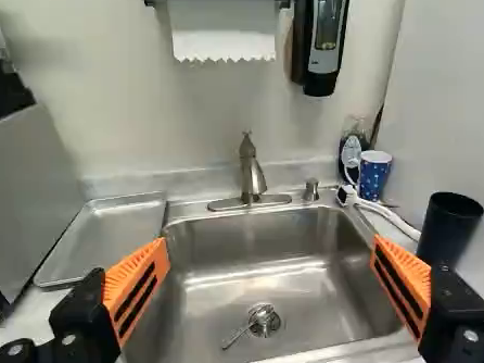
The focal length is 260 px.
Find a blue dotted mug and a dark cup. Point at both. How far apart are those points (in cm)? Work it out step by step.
Blue dotted mug: at (373, 164), depth ≈ 73.5 cm
Dark cup: at (454, 215), depth ≈ 47.1 cm
Gap in the image plane ≈ 11.9 cm
Depth gap = 73.5 - 47.1 = 26.4 cm
Straight-line distance = √(gap in the image plane² + depth gap²) = √(11.9² + 26.4²) = 29.0 cm
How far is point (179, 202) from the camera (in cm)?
81.5
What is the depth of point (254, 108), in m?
0.78
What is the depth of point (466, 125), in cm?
51.2
